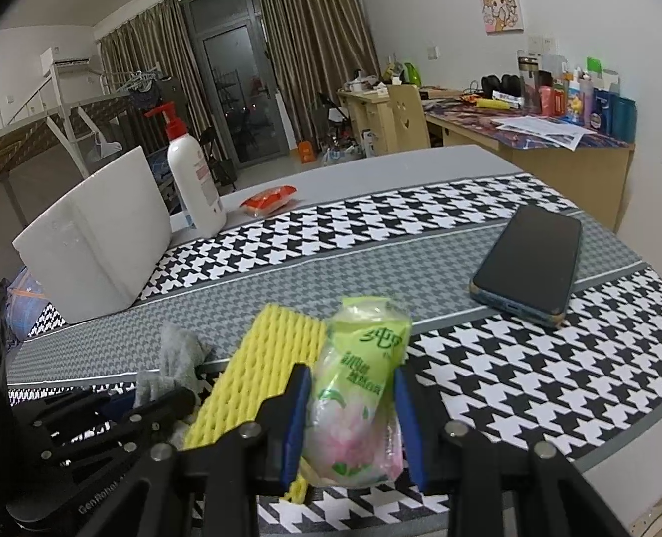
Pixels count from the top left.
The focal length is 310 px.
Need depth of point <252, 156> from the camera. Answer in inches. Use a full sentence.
In camera coordinates, point <252, 156> has a depth of 149.2 in.

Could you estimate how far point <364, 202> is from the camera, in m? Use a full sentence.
Along the camera's viewing axis, point <364, 202> is 0.375 m out.

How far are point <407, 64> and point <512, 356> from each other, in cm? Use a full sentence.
Point <407, 64> and point <512, 356> are 263.0 cm apart.

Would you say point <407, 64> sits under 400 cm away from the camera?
yep

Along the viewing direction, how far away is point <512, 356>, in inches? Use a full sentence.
Seen from the camera, point <512, 356> lies at a depth of 6.3 in.

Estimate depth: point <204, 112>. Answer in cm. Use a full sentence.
From where the picture was taken, point <204, 112> is about 319.2 cm away.

